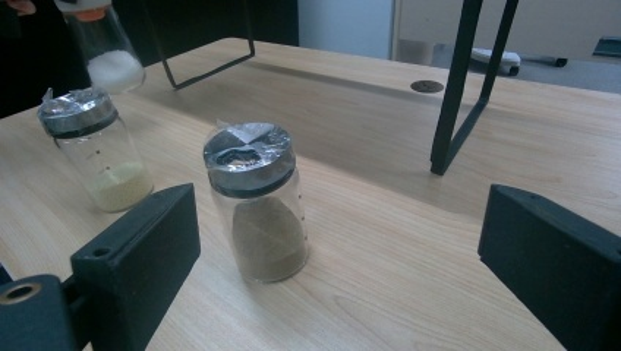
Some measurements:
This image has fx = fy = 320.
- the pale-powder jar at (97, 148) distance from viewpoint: 10.9 in
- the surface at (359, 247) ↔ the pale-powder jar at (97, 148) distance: 9.6 in
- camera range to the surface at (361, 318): 8.8 in
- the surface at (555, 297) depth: 2.8 in
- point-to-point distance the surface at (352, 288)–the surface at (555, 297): 7.2 in
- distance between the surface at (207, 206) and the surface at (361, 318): 7.4 in
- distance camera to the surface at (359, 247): 10.8 in
